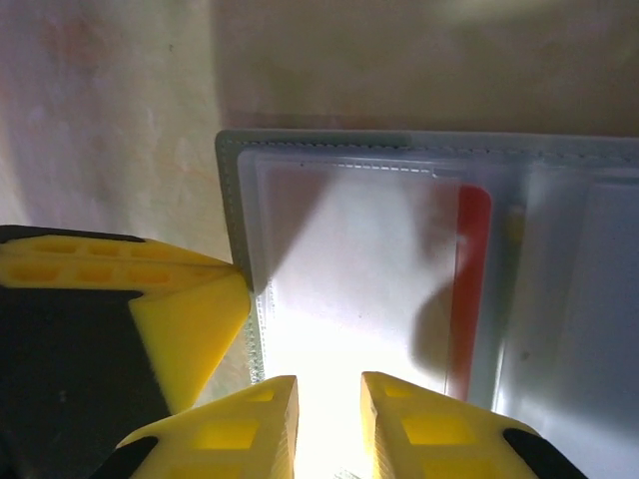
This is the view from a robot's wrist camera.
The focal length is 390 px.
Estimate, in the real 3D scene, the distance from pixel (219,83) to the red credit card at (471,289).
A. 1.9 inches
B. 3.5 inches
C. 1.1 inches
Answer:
B. 3.5 inches
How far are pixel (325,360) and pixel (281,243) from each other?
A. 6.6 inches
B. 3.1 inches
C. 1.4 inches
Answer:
C. 1.4 inches
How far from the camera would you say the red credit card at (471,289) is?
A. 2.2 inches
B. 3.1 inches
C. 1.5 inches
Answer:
B. 3.1 inches
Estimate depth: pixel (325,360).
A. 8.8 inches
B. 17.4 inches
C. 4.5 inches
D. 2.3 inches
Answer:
C. 4.5 inches
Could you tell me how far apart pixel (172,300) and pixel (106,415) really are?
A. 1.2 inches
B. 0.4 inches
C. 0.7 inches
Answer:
A. 1.2 inches
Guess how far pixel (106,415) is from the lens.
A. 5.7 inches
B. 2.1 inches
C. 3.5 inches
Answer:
C. 3.5 inches
